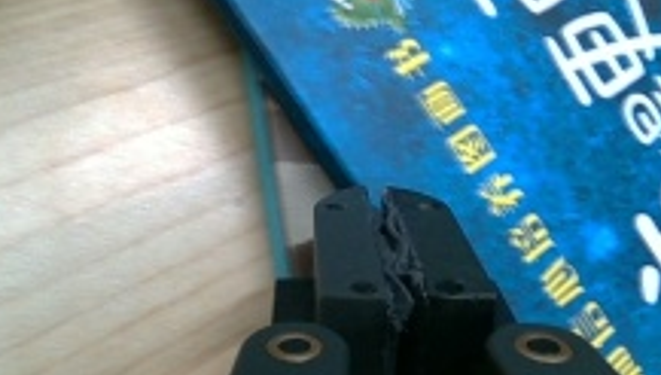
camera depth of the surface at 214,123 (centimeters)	12.3
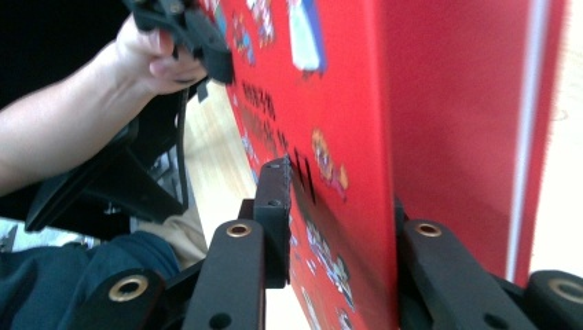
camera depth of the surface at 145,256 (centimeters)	37.2
